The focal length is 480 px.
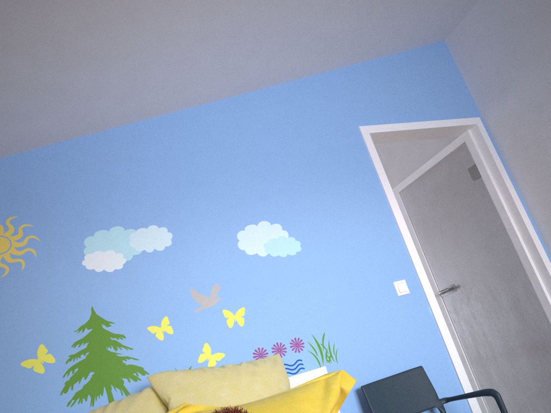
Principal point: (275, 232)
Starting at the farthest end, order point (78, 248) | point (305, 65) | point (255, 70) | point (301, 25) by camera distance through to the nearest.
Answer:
1. point (305, 65)
2. point (255, 70)
3. point (301, 25)
4. point (78, 248)

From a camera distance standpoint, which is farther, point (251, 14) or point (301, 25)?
point (301, 25)

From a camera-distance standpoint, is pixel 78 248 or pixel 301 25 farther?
pixel 301 25

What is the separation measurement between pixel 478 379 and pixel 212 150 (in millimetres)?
2668

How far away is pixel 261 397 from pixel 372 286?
1031 millimetres

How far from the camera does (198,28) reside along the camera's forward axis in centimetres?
209

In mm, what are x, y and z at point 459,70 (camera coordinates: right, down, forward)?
(1369, -1208, 3550)

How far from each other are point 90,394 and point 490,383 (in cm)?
287

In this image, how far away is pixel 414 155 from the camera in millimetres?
4132

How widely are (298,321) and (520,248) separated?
175 cm

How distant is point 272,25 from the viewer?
2.34 m

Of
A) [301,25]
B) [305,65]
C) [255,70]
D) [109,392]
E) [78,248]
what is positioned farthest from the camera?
[305,65]

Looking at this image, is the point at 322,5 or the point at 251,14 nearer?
the point at 251,14

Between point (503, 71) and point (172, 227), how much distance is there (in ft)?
8.08

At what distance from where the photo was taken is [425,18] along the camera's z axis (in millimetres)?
3132

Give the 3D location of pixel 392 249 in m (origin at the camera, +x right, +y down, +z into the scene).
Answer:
(0.67, 0.10, 2.72)

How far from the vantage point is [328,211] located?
2680mm

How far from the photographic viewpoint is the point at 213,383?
1.80 metres

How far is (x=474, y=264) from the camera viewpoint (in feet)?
11.6

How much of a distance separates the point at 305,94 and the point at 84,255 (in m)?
1.64

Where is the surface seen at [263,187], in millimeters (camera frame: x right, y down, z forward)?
(-66, -244, 2599)

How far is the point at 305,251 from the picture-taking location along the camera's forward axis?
8.31 feet

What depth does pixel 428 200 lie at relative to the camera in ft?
12.6
